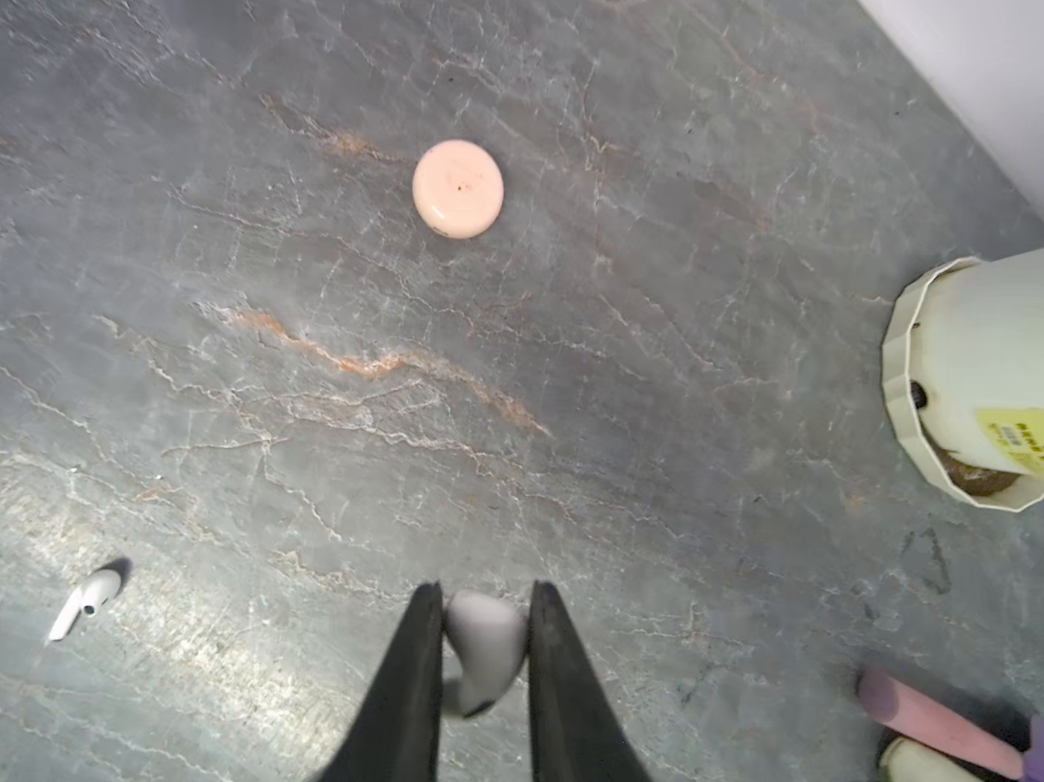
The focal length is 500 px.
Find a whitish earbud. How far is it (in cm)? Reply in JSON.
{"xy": [483, 633], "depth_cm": 9.6}
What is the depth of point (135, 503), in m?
0.227
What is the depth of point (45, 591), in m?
0.214
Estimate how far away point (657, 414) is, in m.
0.302
